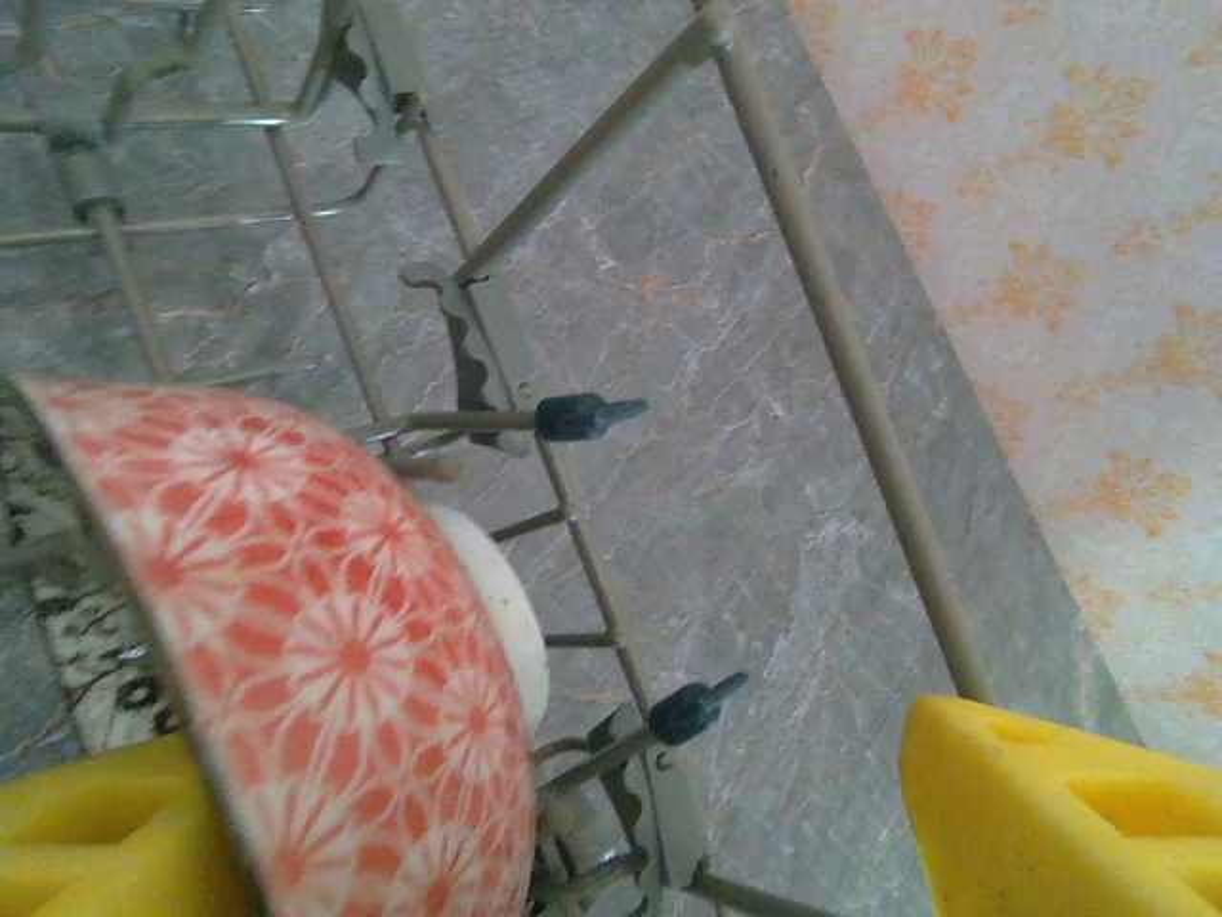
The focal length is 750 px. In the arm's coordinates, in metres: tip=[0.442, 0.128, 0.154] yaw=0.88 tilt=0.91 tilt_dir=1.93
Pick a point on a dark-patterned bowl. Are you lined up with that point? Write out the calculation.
Dark-patterned bowl: at (79, 612)
Spot straight below the gripper: (517, 722)
Gap right in the image ~ -0.064 m
Gap up in the image ~ 0.019 m
Image right, in the arm's axes = (cos(yaw), sin(yaw)) = (cos(0.88), sin(0.88)) = (0.637, 0.771)
Image up, in the arm's axes = (-sin(yaw), cos(yaw)) = (-0.771, 0.637)
Move = gap right * image right + gap up * image up = -0.064 * (0.637, 0.771) + 0.019 * (-0.771, 0.637) = (-0.055, -0.037) m
Target = tip + move = (0.442, 0.128) + (-0.055, -0.037) = (0.387, 0.091) m
Length of the move = sqrt((-0.055)**2 + (-0.037)**2) = 0.066 m
Lined up (within 0.02 m)? 0.066 >= 0.02, so no
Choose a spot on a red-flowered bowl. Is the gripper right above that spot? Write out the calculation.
Red-flowered bowl: at (325, 652)
Spot straight below the gripper: (517, 722)
Gap right in the image ~ -0.037 m
Gap up in the image ~ 0.009 m
Image right, in the arm's axes = (cos(yaw), sin(yaw)) = (cos(0.88), sin(0.88)) = (0.637, 0.771)
Image up, in the arm's axes = (-sin(yaw), cos(yaw)) = (-0.771, 0.637)
Move = gap right * image right + gap up * image up = -0.037 * (0.637, 0.771) + 0.009 * (-0.771, 0.637) = (-0.031, -0.023) m
Target = tip + move = (0.442, 0.128) + (-0.031, -0.023) = (0.411, 0.105) m
Length of the move = sqrt((-0.031)**2 + (-0.023)**2) = 0.039 m
Lined up (within 0.02 m)? 0.039 >= 0.02, so no
